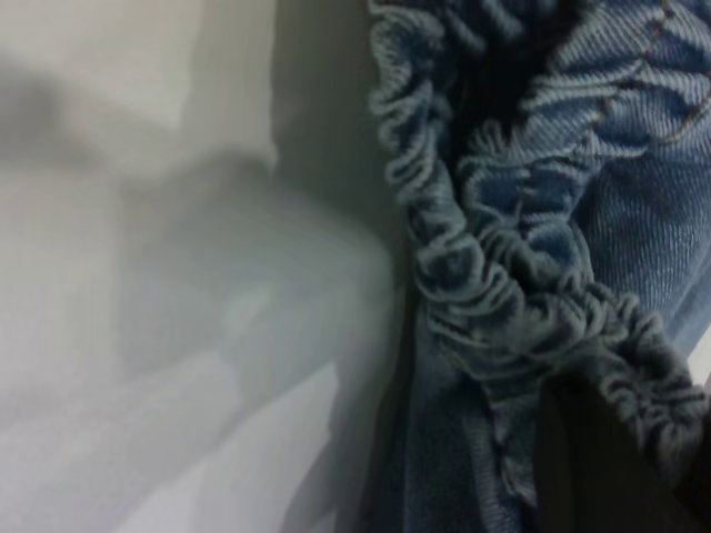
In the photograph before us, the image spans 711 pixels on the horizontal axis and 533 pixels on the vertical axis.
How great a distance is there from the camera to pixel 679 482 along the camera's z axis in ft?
0.334

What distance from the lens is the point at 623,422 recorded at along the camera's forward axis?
0.370 feet

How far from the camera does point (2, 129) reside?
0.082 metres

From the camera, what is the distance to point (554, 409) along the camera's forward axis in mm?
116

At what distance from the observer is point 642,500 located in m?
0.088

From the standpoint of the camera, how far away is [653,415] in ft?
0.370

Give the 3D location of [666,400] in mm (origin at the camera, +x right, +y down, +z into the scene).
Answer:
(51, 21, 115)

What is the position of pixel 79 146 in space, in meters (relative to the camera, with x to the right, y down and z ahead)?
(-0.037, -0.017, 0.090)

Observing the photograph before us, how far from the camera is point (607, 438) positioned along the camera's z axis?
0.340 ft

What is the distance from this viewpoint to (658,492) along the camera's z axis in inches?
3.64

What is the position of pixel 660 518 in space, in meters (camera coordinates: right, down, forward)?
(0.036, 0.030, 0.084)

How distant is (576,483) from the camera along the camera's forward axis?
9.3 cm
